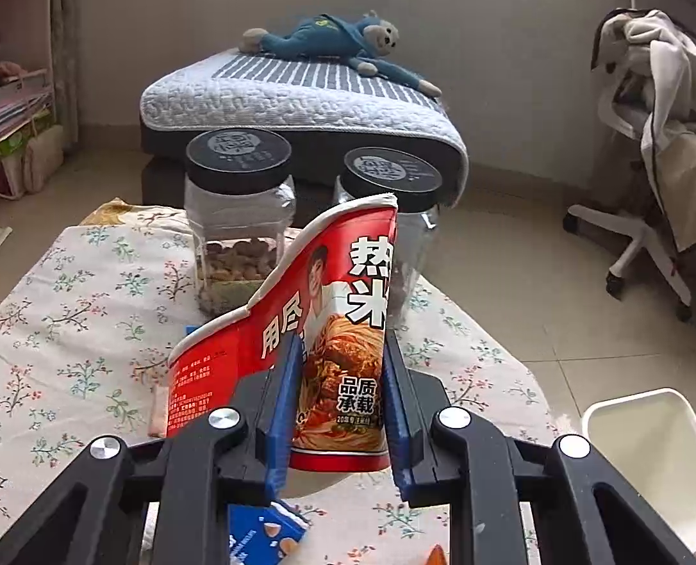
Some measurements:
> is the spot at pixel (513, 275) closer than 2000 millimeters to the camera
Yes or no?
yes
> Estimate, in the real 3D scene, the distance from the spot at pixel (543, 205) to the spot at pixel (226, 328). (in mm)
1432
> Range to the spot at pixel (534, 241)? (in mm)
1121
> Give me the range from the camera to the spot at pixel (422, 52). (in mm)
1028
> Give me the range from the camera to the spot at pixel (226, 328). (in mm)
167
> The spot at pixel (375, 223) is how far from the camera? (in mm)
124
> For this image, determine the depth of the spot at pixel (247, 260). (in mm)
352
